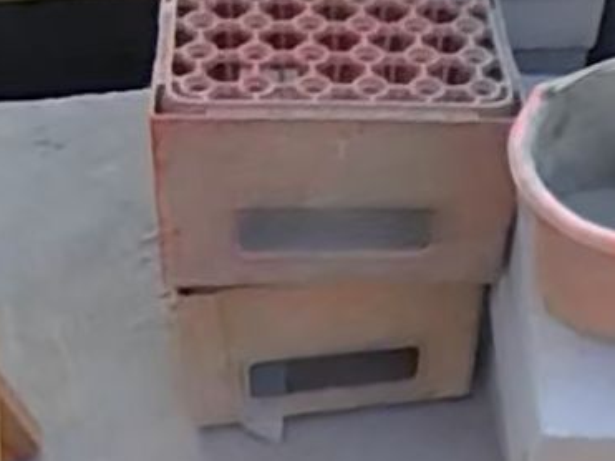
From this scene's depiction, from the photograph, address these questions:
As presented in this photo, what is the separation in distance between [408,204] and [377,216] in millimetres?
44

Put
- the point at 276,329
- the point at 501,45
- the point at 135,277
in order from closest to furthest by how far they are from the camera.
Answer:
the point at 501,45
the point at 276,329
the point at 135,277

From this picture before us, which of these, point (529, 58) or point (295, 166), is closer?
point (295, 166)

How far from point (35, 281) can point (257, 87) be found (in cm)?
81.9

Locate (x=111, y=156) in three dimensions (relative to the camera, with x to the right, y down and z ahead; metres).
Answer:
(-0.357, -0.135, 2.190)

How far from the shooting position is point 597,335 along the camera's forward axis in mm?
1330

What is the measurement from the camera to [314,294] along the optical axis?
157.1 centimetres

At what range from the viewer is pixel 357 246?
1506mm

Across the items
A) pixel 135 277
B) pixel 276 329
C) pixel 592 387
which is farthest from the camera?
pixel 135 277

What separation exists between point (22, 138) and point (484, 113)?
1127mm

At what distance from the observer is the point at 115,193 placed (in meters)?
2.160

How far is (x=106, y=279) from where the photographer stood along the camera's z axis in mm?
2018

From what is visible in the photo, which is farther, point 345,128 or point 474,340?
point 474,340

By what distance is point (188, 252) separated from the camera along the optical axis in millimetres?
1504

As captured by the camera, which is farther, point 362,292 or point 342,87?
point 362,292

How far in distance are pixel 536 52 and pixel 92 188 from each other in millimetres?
888

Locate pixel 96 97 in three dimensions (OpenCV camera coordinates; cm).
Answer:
(-39.9, -25.4, 227.8)

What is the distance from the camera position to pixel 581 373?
4.360ft

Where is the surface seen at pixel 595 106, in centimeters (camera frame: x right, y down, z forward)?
(33.2, -14.3, 132.4)

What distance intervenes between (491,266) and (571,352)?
21.8cm

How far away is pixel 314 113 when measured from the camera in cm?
135.5

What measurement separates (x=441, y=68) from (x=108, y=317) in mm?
690
